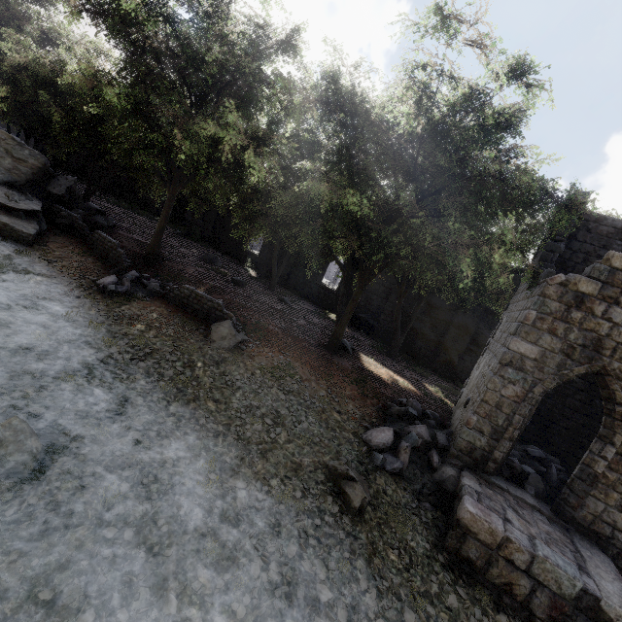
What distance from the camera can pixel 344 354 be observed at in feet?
47.7

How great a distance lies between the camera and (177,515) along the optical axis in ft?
18.9

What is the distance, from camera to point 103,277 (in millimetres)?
12414

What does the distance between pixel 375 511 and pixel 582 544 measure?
505 centimetres

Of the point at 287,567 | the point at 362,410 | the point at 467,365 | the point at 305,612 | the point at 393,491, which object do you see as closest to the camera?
the point at 305,612

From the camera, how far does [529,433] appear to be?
42.8ft

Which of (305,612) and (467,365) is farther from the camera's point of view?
(467,365)

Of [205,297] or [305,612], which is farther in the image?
[205,297]

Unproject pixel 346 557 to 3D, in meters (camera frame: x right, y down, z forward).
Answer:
(0.71, 4.93, 6.23)

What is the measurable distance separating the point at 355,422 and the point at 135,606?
682 centimetres

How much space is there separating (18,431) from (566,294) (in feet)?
40.9

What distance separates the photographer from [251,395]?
9.35 metres

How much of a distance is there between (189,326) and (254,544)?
7403mm

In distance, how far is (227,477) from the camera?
22.3 feet

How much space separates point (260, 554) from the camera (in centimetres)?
571

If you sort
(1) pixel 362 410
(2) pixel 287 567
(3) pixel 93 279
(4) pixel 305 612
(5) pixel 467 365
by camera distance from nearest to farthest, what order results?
(4) pixel 305 612
(2) pixel 287 567
(1) pixel 362 410
(3) pixel 93 279
(5) pixel 467 365

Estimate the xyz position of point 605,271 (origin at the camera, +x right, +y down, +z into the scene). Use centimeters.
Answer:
(741, -99, 781)

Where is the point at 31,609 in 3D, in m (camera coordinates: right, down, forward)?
(-3.66, 3.92, 4.08)

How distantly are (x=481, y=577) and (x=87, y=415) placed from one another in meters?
9.39

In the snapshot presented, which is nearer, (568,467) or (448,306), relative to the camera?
(568,467)

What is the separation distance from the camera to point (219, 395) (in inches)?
350

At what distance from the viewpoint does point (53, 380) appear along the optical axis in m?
7.37

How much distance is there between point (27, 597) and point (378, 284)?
22.7 m
